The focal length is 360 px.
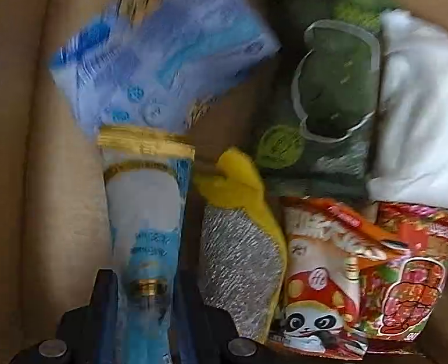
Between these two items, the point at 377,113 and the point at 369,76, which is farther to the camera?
the point at 377,113

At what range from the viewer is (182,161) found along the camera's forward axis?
5.52 inches

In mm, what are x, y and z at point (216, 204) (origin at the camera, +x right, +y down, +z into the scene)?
(-3, 10, 155)

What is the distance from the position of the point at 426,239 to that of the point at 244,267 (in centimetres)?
12.7

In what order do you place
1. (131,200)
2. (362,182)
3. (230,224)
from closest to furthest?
(131,200) → (230,224) → (362,182)

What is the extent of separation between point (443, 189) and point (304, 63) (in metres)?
0.107

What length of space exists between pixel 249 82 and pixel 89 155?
0.311 feet

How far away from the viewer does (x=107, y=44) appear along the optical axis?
139 mm

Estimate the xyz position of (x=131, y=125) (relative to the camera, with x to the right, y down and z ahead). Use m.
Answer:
(-0.036, -0.023, 0.138)

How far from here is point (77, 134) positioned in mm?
172

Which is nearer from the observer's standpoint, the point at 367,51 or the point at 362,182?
the point at 367,51

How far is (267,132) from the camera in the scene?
0.174 m

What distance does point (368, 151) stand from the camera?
18.8 centimetres

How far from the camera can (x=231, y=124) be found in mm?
192

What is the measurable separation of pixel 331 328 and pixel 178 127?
14.2 centimetres

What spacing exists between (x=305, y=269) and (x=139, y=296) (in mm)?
106

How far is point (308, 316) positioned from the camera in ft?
0.617

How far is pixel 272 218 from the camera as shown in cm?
16.2

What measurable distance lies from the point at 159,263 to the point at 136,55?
3.19 inches

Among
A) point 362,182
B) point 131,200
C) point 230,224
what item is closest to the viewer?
point 131,200

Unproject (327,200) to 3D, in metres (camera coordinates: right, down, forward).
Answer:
(0.057, 0.009, 0.189)

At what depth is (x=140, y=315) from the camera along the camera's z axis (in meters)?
0.109

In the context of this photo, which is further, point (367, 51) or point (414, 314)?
point (414, 314)
